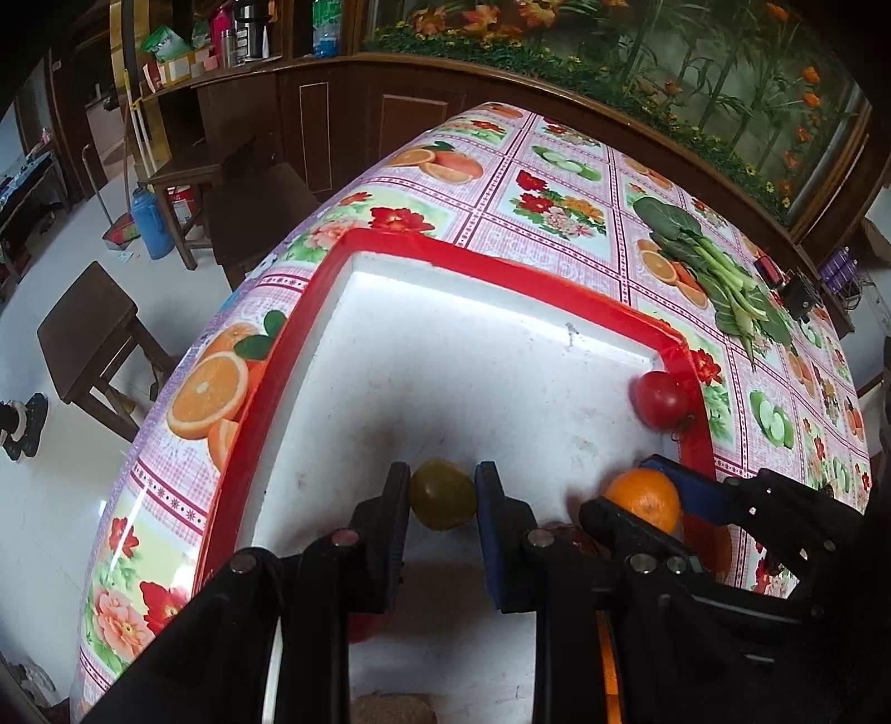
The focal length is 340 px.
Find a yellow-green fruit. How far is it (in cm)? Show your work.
Position in the image: (443, 493)
Opposite edges: (430, 459), (452, 528)
Size in pixels = √((452 - 430)² + (528 - 459)²) = 72 px
Actual size ≈ 2.5 cm
Depth = focal length × actual size / size in pixels = 340 × 2.5 / 72 = 11.8 cm
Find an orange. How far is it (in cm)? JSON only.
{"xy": [644, 499], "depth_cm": 11.3}
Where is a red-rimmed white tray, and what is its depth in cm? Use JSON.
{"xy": [443, 250], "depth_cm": 15.4}
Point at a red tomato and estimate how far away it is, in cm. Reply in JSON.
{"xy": [663, 399], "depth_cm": 14.6}
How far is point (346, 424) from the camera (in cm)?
13.6
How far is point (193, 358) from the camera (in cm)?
14.9
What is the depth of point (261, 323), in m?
0.149
